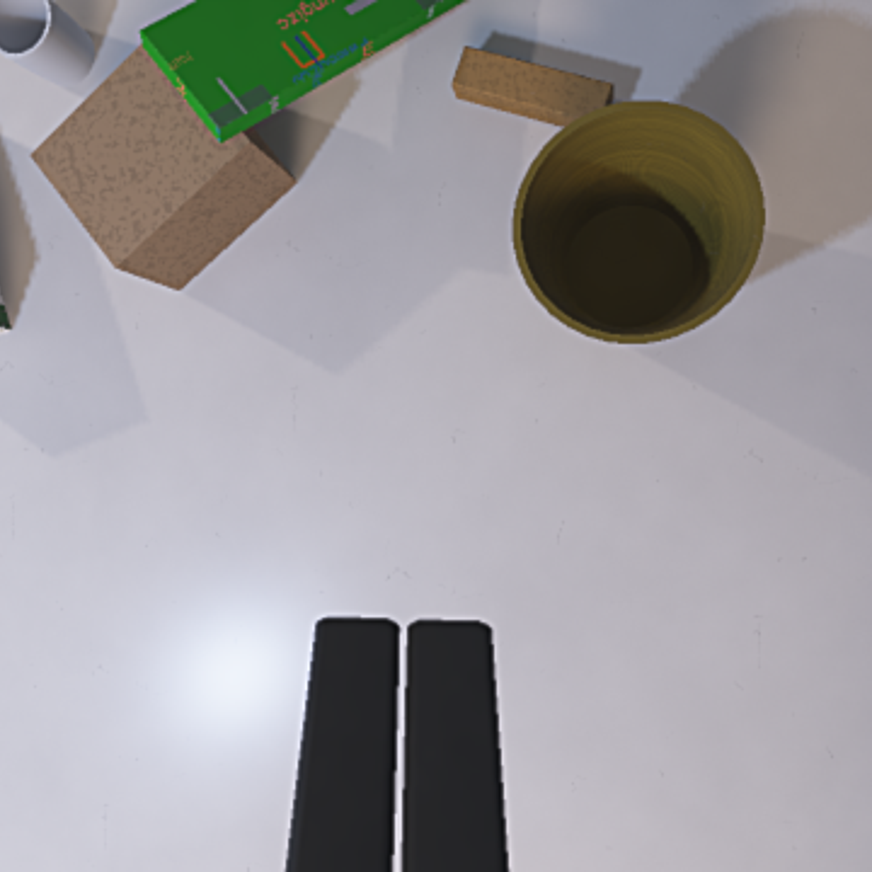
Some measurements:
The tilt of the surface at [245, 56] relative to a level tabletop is 25°.
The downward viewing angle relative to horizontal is 80°.
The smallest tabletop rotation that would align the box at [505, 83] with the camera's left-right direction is 20°.
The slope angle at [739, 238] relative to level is 81°.
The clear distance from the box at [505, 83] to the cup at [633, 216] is 27 mm.
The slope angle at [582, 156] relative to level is 81°.
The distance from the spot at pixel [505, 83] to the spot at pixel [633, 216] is 80 mm.
